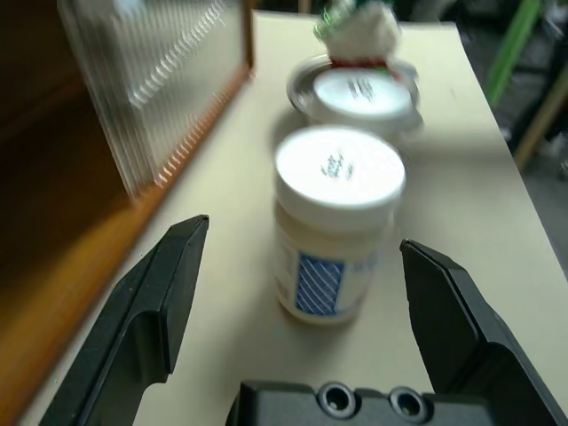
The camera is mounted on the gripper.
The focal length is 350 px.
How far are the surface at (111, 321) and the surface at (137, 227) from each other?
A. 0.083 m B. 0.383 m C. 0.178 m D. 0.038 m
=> C.
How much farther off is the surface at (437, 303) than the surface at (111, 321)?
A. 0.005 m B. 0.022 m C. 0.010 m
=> B.
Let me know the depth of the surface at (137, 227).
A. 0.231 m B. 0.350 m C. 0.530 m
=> A.
